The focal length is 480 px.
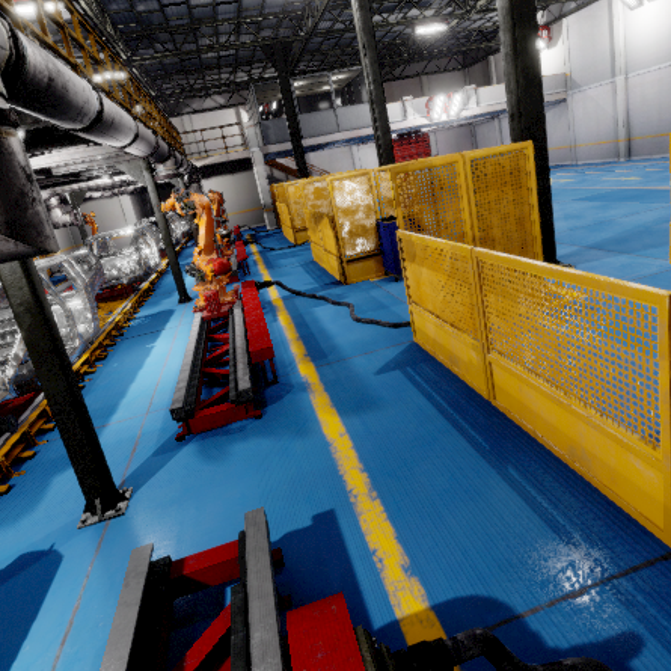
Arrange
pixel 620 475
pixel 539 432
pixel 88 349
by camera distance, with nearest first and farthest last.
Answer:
pixel 620 475 < pixel 539 432 < pixel 88 349

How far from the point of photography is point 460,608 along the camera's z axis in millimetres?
2718

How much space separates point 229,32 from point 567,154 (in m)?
20.6

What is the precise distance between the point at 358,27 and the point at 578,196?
8.87 metres

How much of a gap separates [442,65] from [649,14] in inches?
704

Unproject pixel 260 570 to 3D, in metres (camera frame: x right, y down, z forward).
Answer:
(-0.40, 1.26, 2.75)

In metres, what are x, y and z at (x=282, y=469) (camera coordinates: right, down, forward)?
(-0.44, 1.14, 4.30)

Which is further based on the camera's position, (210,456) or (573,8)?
(573,8)

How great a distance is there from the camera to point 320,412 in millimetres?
5124

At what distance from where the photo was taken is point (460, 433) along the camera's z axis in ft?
13.9

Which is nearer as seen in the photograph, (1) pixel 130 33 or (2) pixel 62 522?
(2) pixel 62 522

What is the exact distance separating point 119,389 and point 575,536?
6.02 m

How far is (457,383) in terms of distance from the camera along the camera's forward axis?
5.09 metres

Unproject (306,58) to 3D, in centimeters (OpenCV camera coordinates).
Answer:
(-171, -1702, 2826)

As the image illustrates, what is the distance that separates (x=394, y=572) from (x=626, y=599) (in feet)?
4.06

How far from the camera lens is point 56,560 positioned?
3.82m

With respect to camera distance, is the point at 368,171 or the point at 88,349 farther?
the point at 368,171

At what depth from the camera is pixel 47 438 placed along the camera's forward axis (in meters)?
5.94

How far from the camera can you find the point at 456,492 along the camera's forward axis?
11.7 feet

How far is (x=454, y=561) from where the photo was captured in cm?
301

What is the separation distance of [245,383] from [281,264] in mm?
9392

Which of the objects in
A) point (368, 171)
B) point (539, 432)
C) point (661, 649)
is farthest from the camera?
point (368, 171)

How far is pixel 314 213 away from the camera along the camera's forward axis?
11733 millimetres
